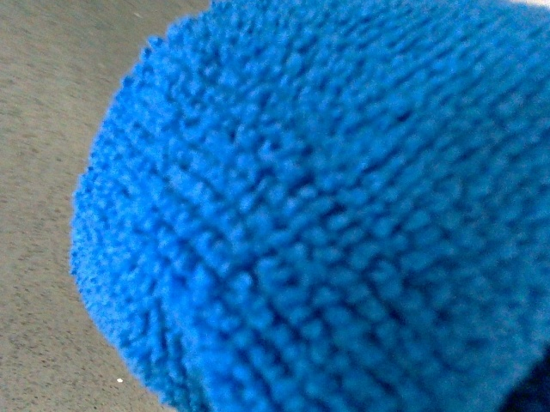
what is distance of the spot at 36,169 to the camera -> Relative to the camera, the spot at 36,169 sits at a depth of 32 centimetres.
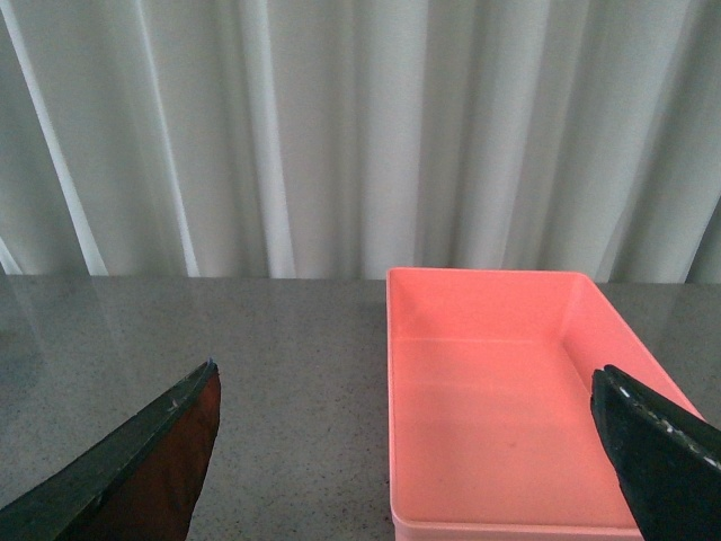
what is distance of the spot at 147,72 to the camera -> Relative to the camera, the spot at 147,72 sits at a depth of 58 centimetres.
